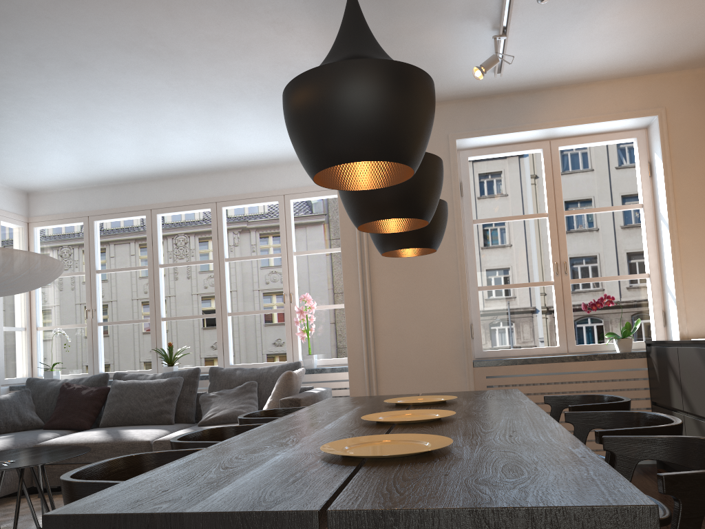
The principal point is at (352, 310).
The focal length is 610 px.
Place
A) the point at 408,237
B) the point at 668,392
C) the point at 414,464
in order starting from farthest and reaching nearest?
1. the point at 668,392
2. the point at 408,237
3. the point at 414,464

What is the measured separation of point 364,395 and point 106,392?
2.31 metres

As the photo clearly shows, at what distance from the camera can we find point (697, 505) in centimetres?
119

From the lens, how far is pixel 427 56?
3.88 metres

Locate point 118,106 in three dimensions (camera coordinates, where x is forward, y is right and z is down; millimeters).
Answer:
(4350, -1675, -1456)

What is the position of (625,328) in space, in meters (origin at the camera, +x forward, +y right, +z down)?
(4.46, 2.00, 0.13)

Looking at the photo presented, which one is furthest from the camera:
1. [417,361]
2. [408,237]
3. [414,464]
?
[417,361]

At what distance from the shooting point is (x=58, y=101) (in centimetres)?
421

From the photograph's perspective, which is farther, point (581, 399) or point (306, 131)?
point (581, 399)

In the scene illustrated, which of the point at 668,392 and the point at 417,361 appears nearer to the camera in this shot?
the point at 668,392

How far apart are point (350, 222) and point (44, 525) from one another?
12.4 ft

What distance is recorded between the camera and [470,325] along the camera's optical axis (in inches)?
188

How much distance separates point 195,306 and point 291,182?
195 feet

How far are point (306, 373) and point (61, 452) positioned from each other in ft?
7.49

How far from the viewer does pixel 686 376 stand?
11.6 ft

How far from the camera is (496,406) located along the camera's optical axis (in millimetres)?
2566

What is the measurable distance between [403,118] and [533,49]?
2.87 metres

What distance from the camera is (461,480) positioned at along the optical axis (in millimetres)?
1214

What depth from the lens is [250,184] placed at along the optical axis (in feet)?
19.4

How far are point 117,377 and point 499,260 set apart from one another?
51.3m

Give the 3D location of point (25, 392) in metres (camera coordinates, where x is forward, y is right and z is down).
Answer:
(5.39, -2.89, 0.73)

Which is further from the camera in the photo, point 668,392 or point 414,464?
point 668,392

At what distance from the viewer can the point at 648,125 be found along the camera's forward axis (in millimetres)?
4548
